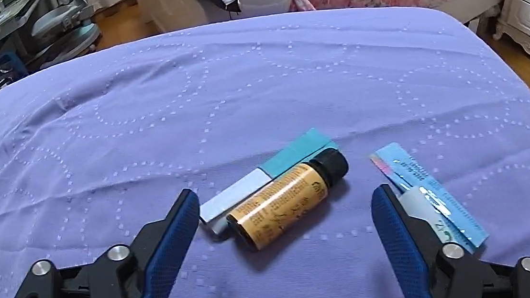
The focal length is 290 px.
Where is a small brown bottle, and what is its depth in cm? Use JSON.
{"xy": [276, 206], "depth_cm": 13.6}
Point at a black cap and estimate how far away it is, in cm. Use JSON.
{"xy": [329, 163], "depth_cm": 15.5}
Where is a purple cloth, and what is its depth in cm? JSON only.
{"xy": [82, 152], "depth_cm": 19.9}
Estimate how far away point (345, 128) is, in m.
0.20
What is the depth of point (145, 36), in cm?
183.5
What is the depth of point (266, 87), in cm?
23.6
